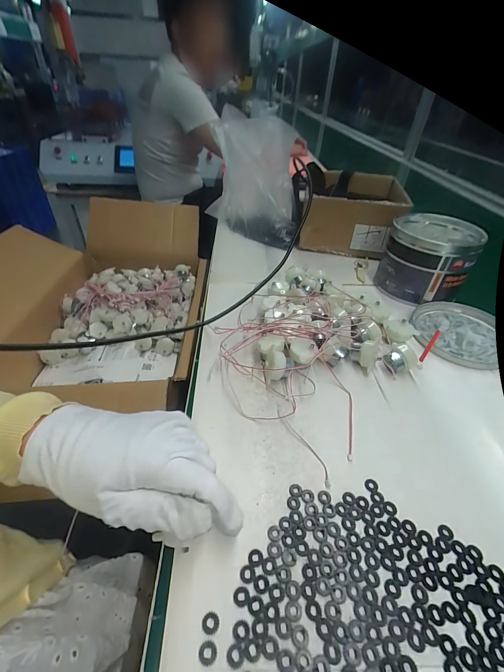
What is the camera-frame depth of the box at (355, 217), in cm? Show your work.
Opposite edges: (313, 192), (413, 206)
True size across the view ≈ 21.2 cm
Size in pixels = √((413 − 313)² + (206 − 192)²) = 101 px
Focal length ≈ 300 px
Depth = focal length × true size ÷ size in pixels = 300 × 21.2 ÷ 101 = 63.0 cm
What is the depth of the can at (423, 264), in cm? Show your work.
Opposite edges: (446, 215), (415, 305)
True size across the view ≈ 15.0 cm
Size in pixels = √((446 − 415)² + (305 − 215)²) = 95 px
Depth = focal length × true size ÷ size in pixels = 300 × 15.0 ÷ 95 = 47.4 cm
